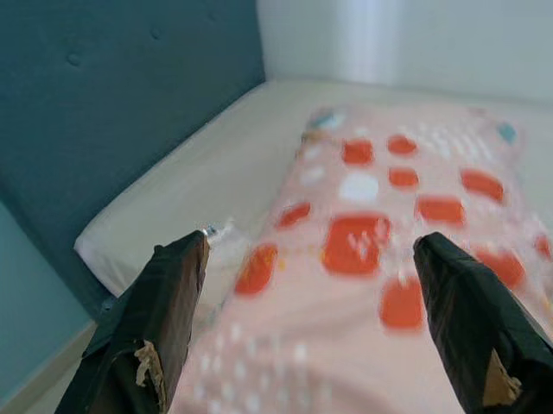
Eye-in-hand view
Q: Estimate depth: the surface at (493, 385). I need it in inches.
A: I'd estimate 2.7 inches.
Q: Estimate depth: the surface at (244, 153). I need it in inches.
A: I'd estimate 32.8 inches.
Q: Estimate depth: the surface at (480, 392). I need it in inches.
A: I'd estimate 2.8 inches.
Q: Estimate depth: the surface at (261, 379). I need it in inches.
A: I'd estimate 12.0 inches.
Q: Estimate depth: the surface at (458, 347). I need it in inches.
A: I'd estimate 3.2 inches.
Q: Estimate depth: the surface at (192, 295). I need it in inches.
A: I'd estimate 3.7 inches.
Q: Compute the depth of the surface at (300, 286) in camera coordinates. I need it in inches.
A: The surface at (300, 286) sits about 13.1 inches away.
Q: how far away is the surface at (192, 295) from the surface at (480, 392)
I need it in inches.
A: Close to 2.7 inches.
